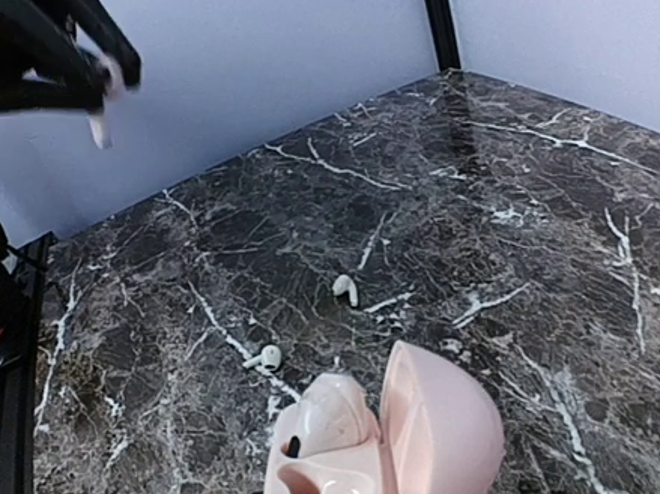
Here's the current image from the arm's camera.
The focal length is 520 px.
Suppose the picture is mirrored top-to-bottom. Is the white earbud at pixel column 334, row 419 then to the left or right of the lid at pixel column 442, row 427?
left
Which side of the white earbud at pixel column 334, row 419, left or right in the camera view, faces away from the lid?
left
